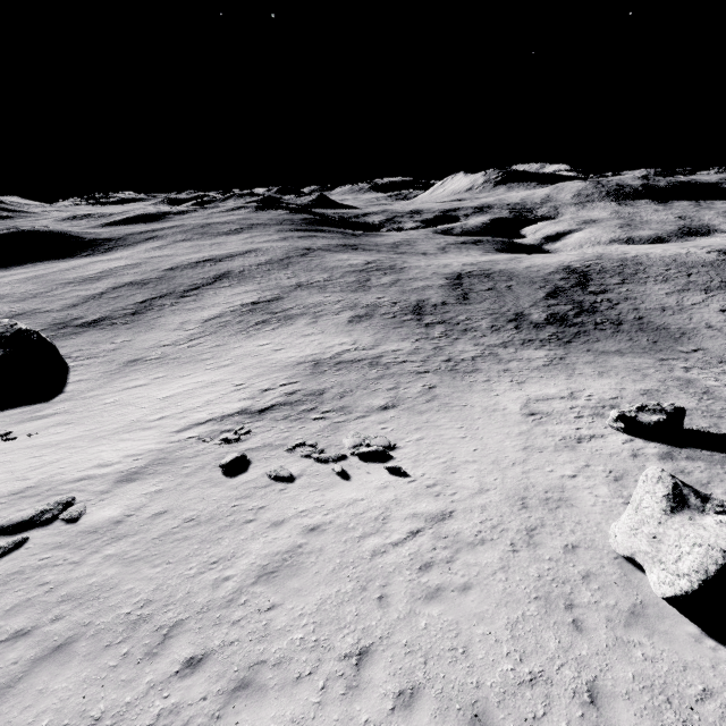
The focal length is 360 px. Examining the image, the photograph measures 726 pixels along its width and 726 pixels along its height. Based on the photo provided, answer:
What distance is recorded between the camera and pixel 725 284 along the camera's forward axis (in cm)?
4981

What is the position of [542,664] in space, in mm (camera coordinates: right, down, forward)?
(3398, 5691, 6859)

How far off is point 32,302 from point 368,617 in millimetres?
81589

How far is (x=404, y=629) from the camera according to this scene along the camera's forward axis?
300 inches

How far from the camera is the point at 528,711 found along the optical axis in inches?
242

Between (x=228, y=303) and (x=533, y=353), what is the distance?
4215 centimetres

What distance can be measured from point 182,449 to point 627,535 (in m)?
16.8

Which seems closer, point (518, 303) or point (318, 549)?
point (318, 549)

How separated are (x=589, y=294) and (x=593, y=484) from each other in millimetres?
44311

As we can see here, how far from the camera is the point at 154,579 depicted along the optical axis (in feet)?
30.1

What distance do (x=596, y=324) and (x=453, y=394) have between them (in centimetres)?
2673

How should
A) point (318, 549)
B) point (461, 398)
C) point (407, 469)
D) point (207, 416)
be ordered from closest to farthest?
point (318, 549) → point (407, 469) → point (207, 416) → point (461, 398)

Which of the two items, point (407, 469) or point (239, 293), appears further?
point (239, 293)

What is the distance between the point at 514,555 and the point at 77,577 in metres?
11.3

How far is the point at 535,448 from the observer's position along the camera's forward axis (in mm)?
15867

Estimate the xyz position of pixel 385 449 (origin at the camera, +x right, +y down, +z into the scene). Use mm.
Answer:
(955, 3747, 15672)

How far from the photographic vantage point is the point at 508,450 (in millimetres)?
15695

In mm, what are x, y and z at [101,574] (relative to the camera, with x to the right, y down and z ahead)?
(-6753, 5464, 9375)

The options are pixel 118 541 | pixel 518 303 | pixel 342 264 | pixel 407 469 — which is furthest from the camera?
pixel 342 264

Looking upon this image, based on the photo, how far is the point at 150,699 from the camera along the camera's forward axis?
6.50 meters

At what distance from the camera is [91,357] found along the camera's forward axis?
40.6 meters

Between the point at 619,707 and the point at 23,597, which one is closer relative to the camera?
the point at 619,707

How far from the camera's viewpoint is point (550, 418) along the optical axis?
772 inches
